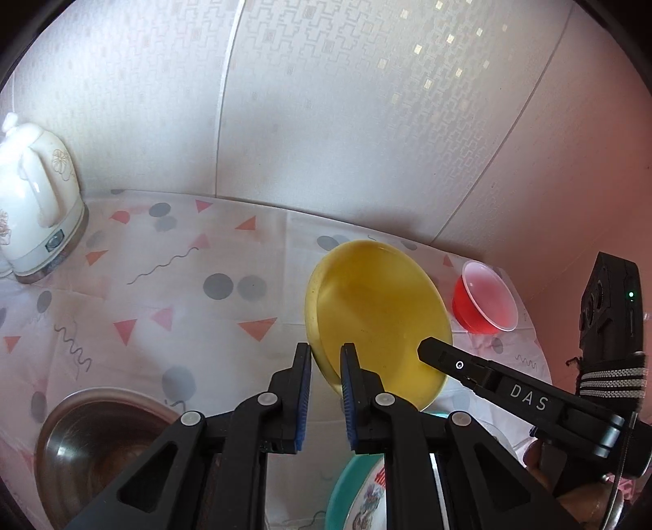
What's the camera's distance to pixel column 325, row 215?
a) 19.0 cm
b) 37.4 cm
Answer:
b
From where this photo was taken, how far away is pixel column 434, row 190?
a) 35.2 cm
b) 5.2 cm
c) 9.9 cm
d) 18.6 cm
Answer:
a
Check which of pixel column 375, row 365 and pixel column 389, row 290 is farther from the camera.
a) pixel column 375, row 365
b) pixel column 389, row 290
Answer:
b
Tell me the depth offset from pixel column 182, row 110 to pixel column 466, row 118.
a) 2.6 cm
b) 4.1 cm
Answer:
b
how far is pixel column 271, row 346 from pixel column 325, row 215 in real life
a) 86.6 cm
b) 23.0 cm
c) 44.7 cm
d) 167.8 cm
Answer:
b
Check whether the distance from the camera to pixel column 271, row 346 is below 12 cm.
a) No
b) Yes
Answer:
a
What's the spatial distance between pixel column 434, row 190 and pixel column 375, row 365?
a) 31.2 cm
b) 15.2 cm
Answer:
a
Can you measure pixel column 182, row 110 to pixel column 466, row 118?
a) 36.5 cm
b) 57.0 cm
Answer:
a
